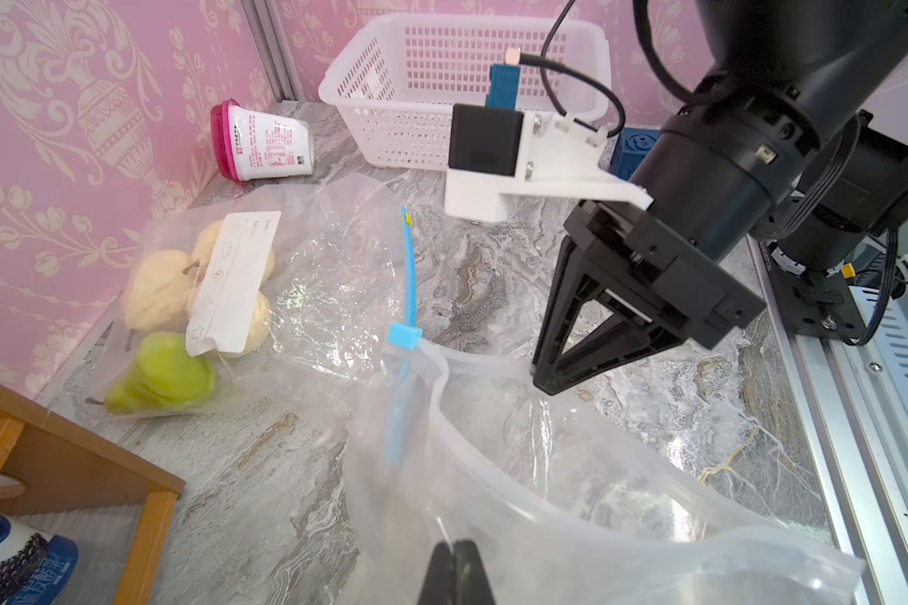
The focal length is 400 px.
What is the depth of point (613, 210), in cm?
17.5
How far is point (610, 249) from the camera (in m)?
0.184
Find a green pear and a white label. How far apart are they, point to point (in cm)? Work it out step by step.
Green pear: at (169, 380), depth: about 33.4 cm
White label: at (232, 278), depth: about 33.3 cm
Gap across the image: about 9.6 cm
Depth gap = 33.4 - 33.3 = 0.1 cm
Straight-line distance = sqrt(gap across the image^2 + depth gap^2) = sqrt(9.6^2 + 0.1^2) = 9.6 cm
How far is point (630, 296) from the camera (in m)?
0.186
